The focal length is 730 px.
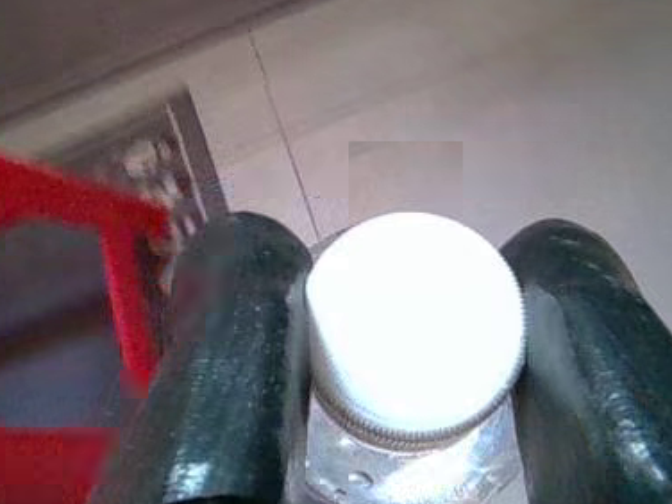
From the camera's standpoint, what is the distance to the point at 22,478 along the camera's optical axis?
20.53 inches

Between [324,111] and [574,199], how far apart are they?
0.29 metres

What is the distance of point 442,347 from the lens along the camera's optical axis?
0.267ft

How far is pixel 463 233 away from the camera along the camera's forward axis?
0.09 metres

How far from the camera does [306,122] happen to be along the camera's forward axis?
2.740ft

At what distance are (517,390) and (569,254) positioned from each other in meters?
0.02

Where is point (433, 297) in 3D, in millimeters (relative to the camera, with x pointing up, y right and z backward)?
(-5, 11, -84)

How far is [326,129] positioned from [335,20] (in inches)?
5.40

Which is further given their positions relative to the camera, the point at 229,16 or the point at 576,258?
the point at 229,16

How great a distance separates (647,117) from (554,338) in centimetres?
80.3

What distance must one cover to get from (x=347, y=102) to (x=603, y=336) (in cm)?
78.3

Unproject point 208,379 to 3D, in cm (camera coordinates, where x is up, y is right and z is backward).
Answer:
(-1.1, -1.1, -6.4)

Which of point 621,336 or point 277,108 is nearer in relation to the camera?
point 621,336

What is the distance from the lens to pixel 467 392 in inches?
3.14

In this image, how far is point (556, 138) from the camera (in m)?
0.80

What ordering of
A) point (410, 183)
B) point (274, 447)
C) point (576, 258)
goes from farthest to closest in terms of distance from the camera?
point (410, 183), point (576, 258), point (274, 447)

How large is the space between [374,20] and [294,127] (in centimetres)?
15.9

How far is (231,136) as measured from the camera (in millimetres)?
850

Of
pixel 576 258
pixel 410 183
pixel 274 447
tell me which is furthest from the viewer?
pixel 410 183

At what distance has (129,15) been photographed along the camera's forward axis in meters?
0.91

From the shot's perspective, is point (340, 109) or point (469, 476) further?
point (340, 109)

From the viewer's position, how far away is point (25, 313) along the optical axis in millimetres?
883

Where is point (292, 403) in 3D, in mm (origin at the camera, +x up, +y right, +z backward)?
(-14, -4, -68)
